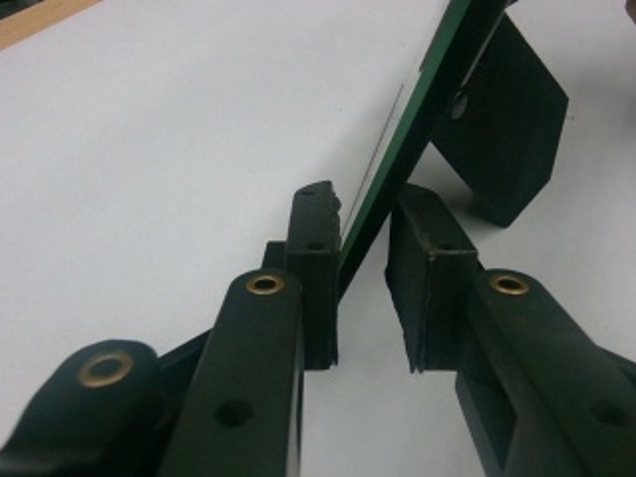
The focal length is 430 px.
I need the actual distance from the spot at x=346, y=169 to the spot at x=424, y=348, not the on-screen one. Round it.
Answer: Roughly 16 cm
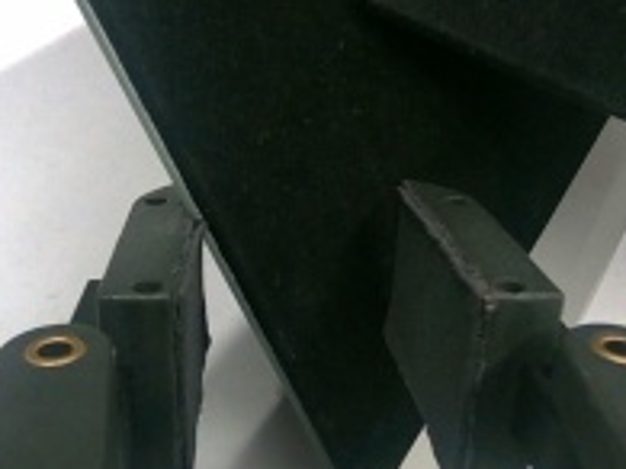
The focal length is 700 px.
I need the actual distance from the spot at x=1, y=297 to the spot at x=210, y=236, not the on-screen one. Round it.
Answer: Roughly 7 cm
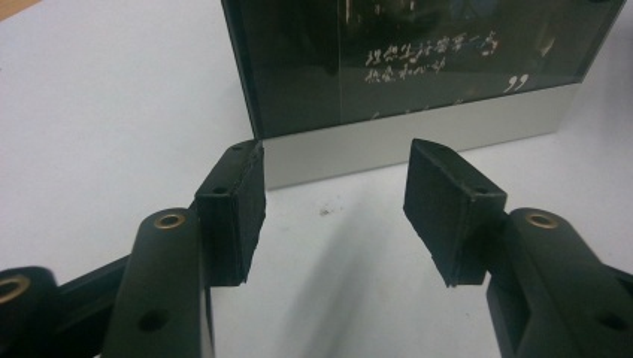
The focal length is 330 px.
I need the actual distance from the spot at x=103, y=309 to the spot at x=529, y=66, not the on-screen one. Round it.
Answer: Roughly 18 cm
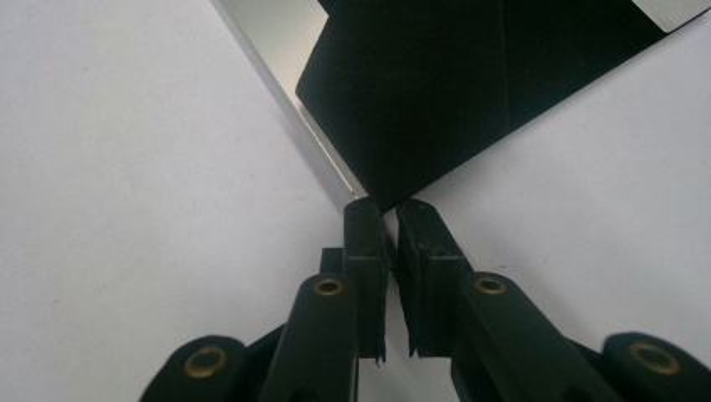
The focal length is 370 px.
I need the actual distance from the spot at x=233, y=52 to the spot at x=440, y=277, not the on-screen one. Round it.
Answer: Roughly 11 cm
